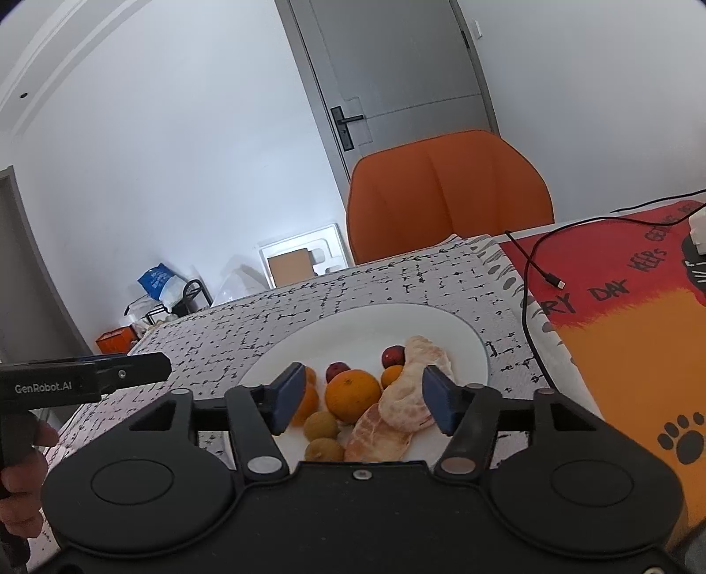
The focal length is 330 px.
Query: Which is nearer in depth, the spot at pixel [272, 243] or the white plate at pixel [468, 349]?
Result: white plate at pixel [468, 349]
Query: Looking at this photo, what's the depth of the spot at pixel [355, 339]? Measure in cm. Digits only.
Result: 30.5
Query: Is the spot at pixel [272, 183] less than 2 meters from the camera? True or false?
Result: true
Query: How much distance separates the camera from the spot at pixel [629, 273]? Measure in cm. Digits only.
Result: 28.5
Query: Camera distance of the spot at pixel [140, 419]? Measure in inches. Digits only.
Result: 2.6
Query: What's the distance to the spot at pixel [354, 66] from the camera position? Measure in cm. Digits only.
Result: 133.8
